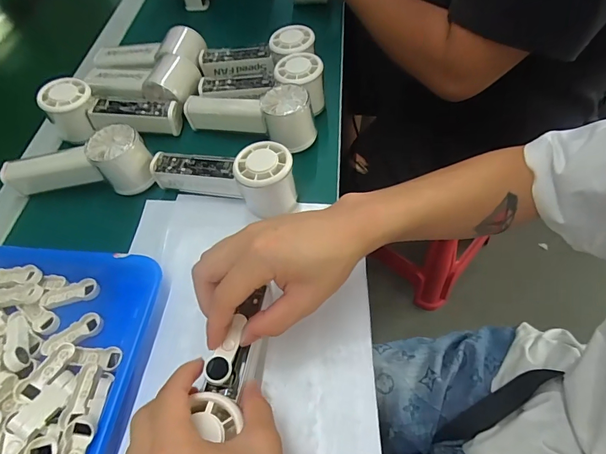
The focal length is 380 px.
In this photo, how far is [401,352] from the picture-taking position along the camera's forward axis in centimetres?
44.4

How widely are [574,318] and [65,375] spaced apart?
1.135m

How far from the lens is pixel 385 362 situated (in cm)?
43.8

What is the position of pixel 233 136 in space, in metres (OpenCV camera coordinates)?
(-0.086, -0.113, 0.475)

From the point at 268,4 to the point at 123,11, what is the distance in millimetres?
351

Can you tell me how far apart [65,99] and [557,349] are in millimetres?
616

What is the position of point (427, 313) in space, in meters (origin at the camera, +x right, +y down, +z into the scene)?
(0.352, 0.244, 1.085)

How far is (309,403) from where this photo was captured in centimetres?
30.1

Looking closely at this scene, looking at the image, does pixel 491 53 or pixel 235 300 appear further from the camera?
pixel 491 53

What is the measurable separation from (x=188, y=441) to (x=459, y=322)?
101.4 cm

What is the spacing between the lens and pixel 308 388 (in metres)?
0.306

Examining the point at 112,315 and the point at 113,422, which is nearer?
the point at 113,422

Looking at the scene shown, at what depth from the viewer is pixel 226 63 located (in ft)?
1.666

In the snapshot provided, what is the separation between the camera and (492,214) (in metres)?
0.333

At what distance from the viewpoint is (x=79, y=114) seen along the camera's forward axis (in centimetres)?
45.2

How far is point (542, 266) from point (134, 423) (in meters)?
1.043

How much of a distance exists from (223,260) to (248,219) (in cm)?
14.5

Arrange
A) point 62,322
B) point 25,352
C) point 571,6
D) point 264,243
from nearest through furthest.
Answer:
point 264,243, point 25,352, point 62,322, point 571,6

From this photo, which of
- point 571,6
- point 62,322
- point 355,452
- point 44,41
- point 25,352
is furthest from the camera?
point 44,41

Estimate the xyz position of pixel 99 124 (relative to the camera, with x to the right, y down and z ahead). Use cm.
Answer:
(-24.4, -12.4, 46.0)

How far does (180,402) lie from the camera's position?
0.224 metres

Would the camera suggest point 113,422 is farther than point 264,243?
Yes

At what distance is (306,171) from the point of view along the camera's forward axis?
1.478 feet
